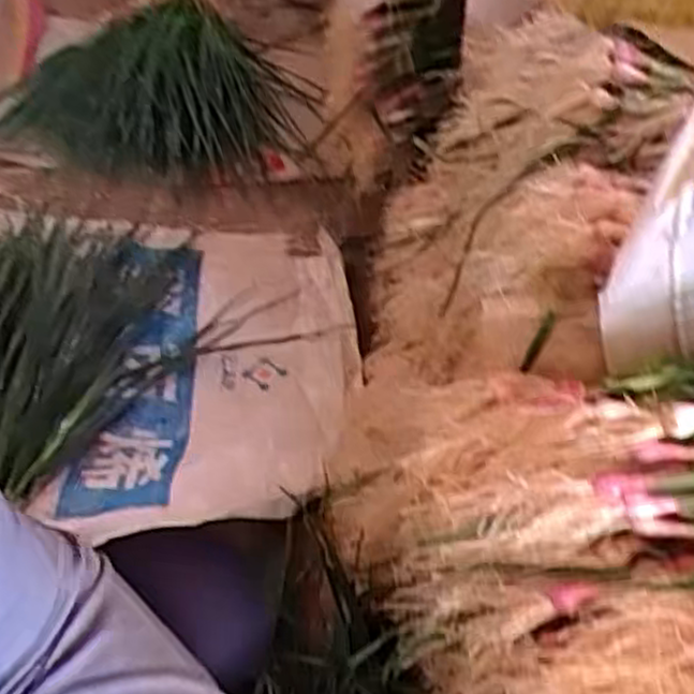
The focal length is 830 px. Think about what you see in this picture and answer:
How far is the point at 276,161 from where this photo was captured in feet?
4.426

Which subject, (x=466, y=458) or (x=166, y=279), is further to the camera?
(x=166, y=279)

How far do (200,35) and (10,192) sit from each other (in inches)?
16.96

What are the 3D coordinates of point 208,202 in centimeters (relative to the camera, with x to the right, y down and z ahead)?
(-21.4, -22.4, 129.0)

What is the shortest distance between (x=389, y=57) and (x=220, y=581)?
735 millimetres

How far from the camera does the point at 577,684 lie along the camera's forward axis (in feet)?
1.302

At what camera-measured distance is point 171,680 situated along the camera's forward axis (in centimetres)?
37.2

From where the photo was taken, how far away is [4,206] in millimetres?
1268

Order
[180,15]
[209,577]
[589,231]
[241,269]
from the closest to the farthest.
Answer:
[209,577] → [589,231] → [241,269] → [180,15]

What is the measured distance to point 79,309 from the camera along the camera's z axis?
1084mm

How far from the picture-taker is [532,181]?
1.841 ft

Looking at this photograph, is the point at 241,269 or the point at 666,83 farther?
the point at 241,269

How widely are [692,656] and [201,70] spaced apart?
4.001 feet

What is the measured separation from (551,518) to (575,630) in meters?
0.056

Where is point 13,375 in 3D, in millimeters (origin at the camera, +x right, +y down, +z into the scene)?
(-408, 35, 1014)

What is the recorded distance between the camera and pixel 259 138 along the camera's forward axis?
1.377 m

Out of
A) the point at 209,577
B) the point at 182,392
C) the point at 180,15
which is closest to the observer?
the point at 209,577

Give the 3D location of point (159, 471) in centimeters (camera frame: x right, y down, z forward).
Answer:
(-21.7, 14.4, 96.0)

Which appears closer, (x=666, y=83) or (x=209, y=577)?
(x=209, y=577)

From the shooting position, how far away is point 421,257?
2.256 feet

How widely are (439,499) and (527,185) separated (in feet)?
0.733

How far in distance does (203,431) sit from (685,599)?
0.705 meters

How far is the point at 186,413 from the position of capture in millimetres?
1041
